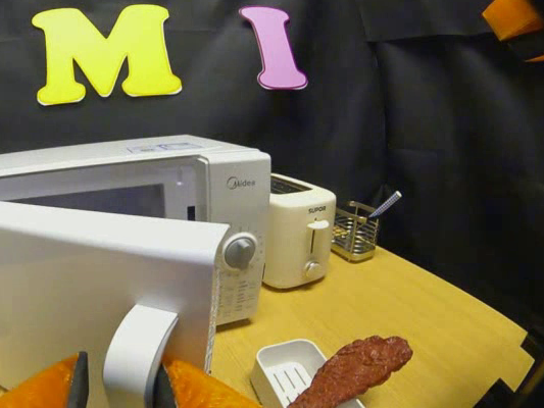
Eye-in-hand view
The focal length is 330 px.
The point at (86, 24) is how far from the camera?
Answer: Maybe 59.5 cm.
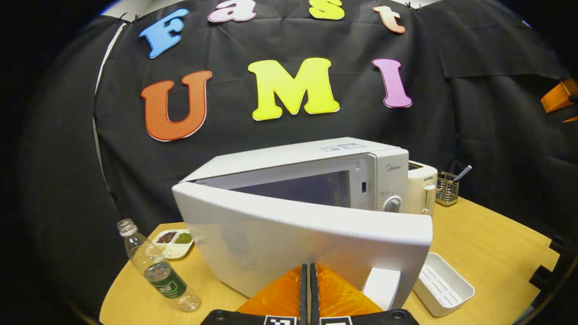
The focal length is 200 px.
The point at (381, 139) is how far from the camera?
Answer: Maybe 80.7 cm.
